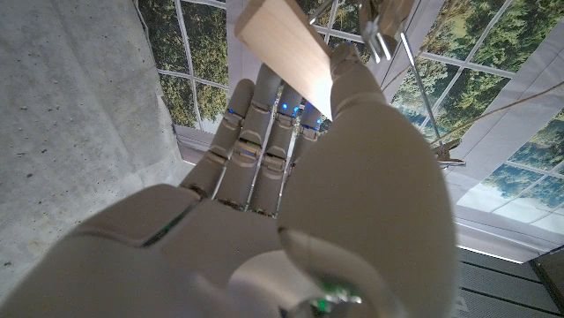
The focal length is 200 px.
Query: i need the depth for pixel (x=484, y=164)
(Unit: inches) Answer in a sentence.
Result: Pixel (x=484, y=164) appears at a camera distance of 24 inches.
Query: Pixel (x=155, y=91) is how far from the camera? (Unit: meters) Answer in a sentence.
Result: From where the picture was taken, pixel (x=155, y=91) is about 0.72 meters away.
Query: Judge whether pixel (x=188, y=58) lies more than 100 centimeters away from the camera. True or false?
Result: false
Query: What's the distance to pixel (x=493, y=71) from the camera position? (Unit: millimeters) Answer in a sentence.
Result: Looking through the camera, pixel (x=493, y=71) is about 469 millimeters away.
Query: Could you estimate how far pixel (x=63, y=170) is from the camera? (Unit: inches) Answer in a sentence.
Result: Along the camera's viewing axis, pixel (x=63, y=170) is 20 inches out.
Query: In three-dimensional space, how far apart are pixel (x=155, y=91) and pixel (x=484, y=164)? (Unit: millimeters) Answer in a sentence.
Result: Measured in 3D, the distance from pixel (x=155, y=91) to pixel (x=484, y=164) is 1129 millimeters.
